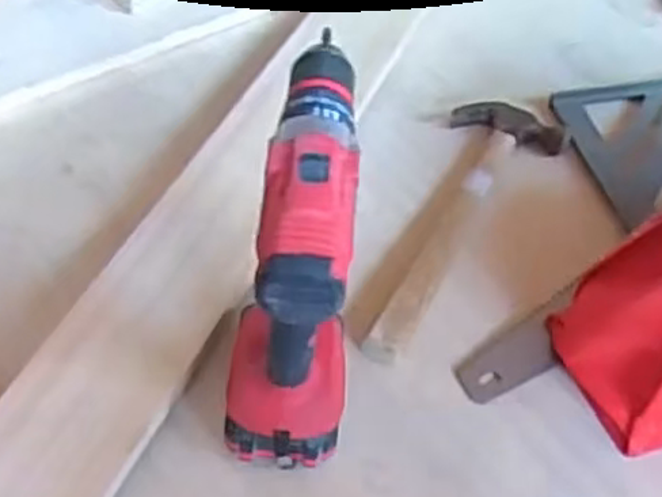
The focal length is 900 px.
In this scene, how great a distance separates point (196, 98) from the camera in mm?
847

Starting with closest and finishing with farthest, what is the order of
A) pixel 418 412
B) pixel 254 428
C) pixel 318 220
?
pixel 318 220 → pixel 254 428 → pixel 418 412

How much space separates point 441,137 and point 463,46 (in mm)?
135

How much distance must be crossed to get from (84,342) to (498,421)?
29.9 centimetres

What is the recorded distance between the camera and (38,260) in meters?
0.720

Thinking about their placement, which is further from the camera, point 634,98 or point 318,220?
point 634,98

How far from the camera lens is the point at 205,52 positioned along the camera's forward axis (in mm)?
884

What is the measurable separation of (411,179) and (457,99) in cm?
12.1

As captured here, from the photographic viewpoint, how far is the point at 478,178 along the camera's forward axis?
2.544 feet

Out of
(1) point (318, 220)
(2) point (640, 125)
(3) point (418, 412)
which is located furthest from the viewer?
(2) point (640, 125)

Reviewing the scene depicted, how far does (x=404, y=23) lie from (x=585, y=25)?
0.192 metres

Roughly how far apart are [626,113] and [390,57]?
23.0 centimetres

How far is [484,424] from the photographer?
25.38 inches

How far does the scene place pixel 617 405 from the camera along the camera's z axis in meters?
0.636

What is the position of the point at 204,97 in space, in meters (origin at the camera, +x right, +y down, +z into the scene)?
(-0.120, -0.143, 0.849)

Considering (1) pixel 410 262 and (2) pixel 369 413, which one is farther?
(1) pixel 410 262

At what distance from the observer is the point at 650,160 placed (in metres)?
0.820

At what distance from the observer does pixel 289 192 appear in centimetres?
48.4

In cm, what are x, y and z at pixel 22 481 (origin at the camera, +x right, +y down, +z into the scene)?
(-19.3, 14.6, 56.2)

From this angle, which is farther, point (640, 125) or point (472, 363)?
point (640, 125)

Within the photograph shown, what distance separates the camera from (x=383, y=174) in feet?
2.525

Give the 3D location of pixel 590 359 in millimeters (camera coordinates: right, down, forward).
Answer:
(181, 77, 630)

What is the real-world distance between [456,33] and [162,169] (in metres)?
0.331
